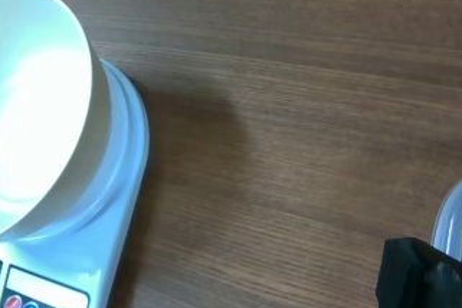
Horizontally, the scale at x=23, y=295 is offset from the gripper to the left.
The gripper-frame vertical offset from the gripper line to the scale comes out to 0.18 m down.
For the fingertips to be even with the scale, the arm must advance 0.15 m.
